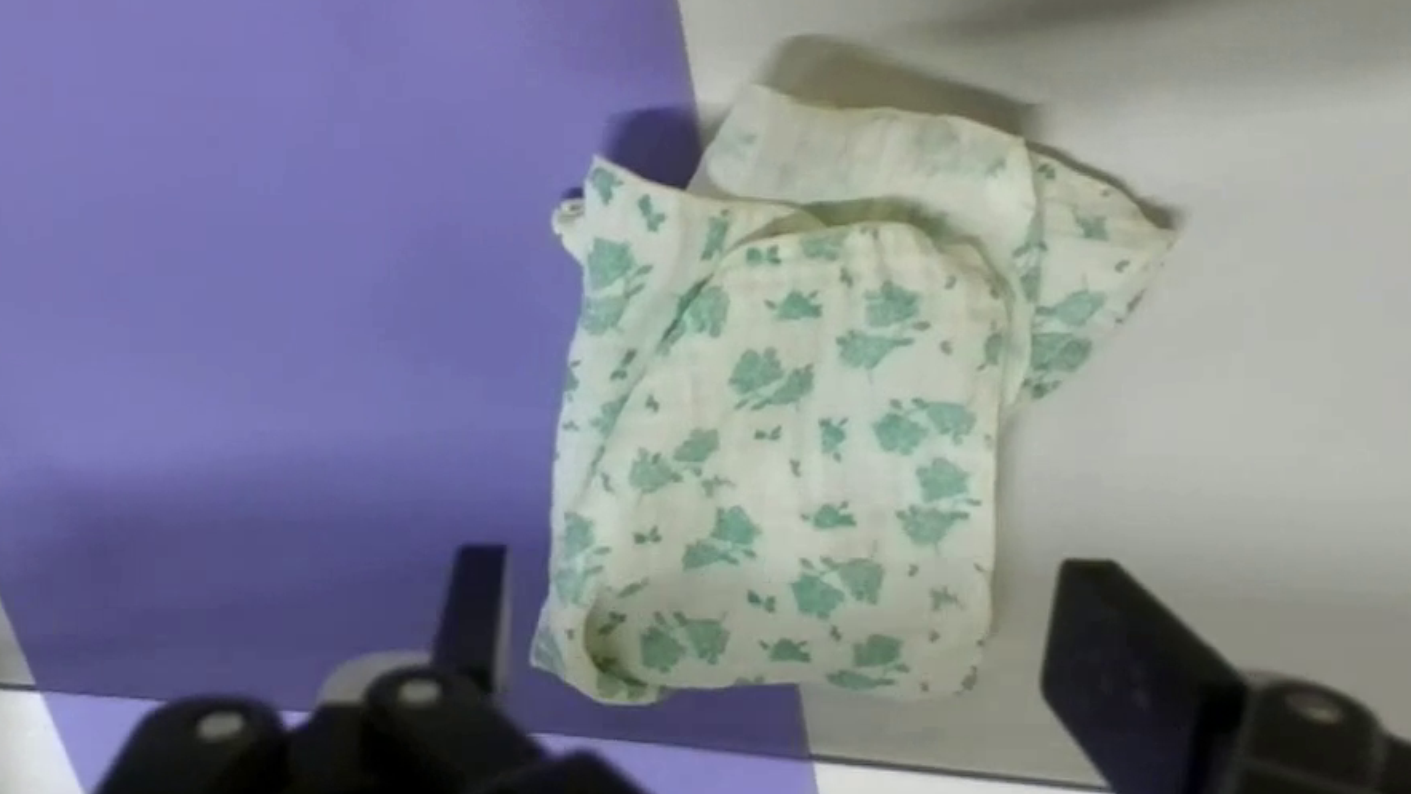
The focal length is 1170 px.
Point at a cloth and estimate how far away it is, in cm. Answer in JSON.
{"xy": [802, 470], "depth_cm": 32.7}
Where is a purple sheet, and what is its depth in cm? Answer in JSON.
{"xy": [229, 293], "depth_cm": 35.6}
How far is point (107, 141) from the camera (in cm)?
34.2
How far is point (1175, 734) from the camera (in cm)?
13.1
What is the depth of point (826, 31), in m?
0.32
